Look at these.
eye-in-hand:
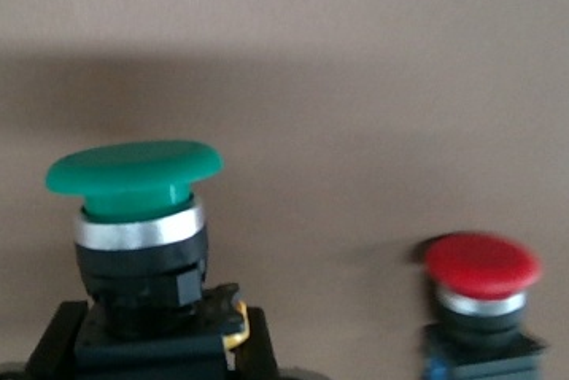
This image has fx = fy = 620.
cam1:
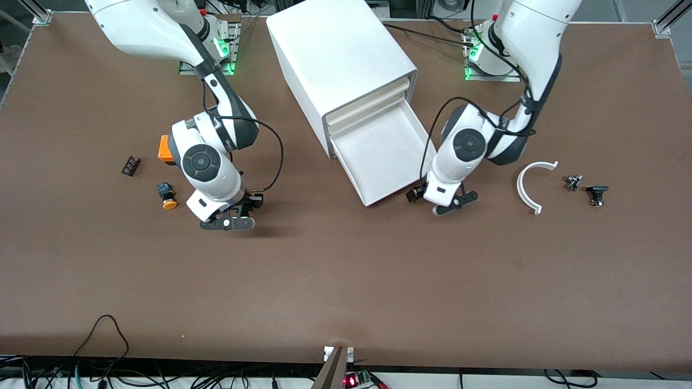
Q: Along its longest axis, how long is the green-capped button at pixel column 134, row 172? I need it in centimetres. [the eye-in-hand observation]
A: 3.8 cm
